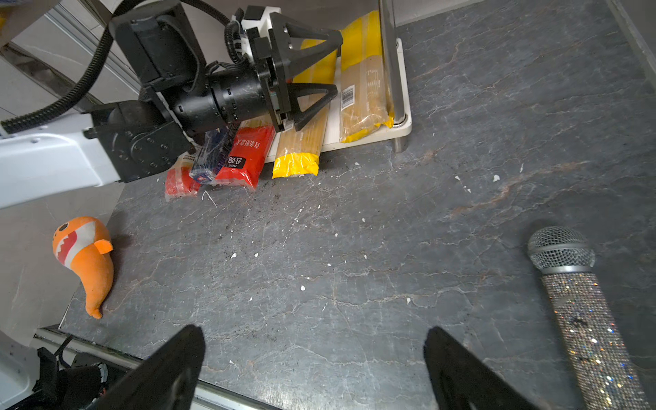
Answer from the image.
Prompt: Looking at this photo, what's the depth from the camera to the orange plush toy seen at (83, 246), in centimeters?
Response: 51.9 centimeters.

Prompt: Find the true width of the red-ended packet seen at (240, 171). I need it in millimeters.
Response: 58 millimeters.

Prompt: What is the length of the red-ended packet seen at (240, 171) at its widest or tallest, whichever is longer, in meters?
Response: 0.104 meters.

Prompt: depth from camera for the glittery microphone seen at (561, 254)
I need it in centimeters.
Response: 23.6 centimeters.

